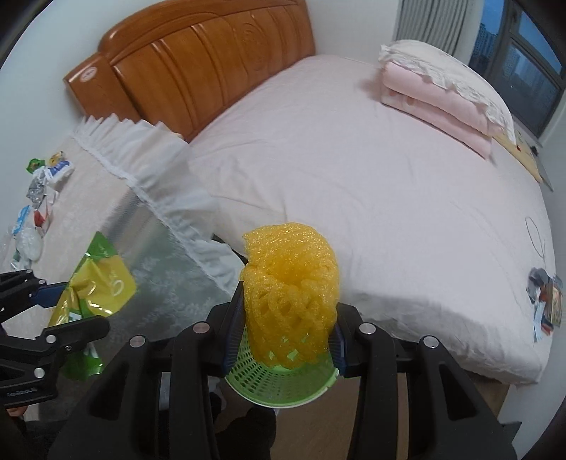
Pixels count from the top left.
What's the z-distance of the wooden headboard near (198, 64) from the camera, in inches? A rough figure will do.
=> approximately 22 in
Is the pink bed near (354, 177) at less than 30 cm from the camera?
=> no
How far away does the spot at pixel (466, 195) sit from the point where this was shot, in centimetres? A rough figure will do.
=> approximately 58 cm
